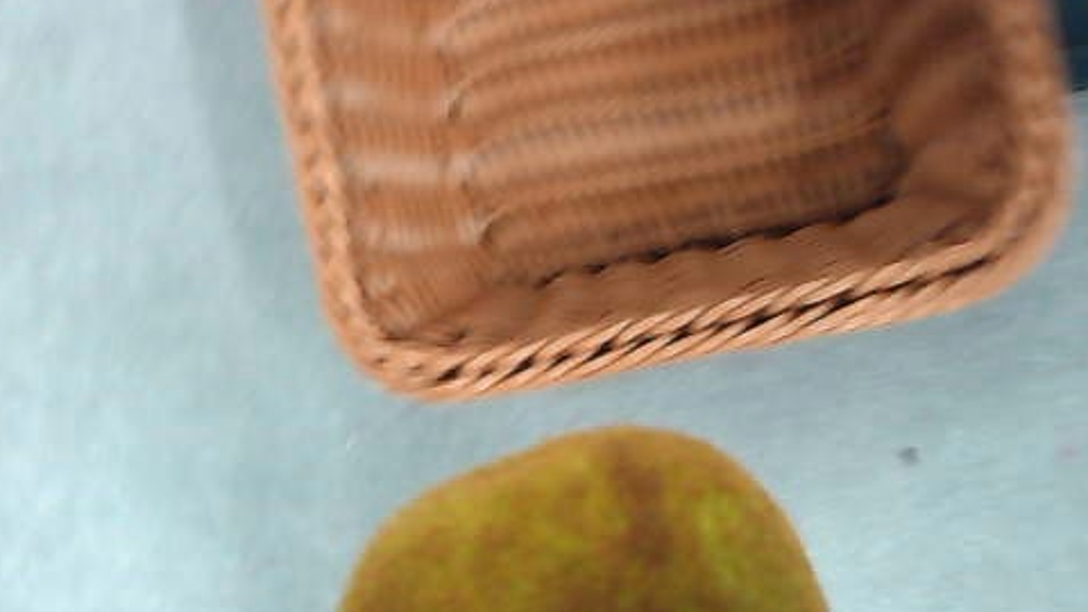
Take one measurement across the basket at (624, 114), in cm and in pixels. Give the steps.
Physical size ~ 19.9 cm
Opposite edges: (290, 140), (1053, 27)
Size in the image = sqrt((1053 - 290)**2 + (140 - 27)**2) = 771 px
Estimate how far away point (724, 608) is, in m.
0.088
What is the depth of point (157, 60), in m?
0.364
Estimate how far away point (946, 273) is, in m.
0.251
